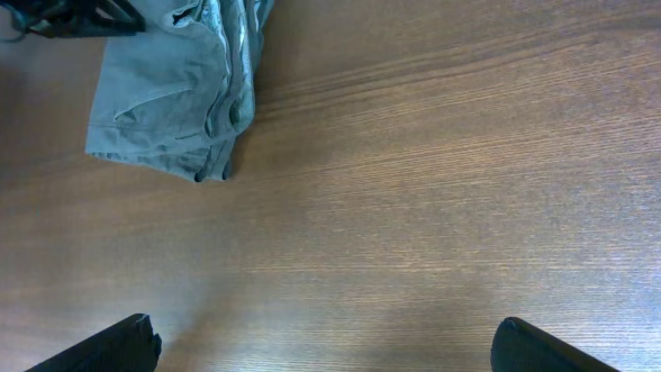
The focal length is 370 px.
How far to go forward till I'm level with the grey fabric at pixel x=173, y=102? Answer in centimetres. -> Still 37.3 cm.
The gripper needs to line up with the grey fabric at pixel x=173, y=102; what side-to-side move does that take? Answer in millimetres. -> Roughly 183 mm to the left.
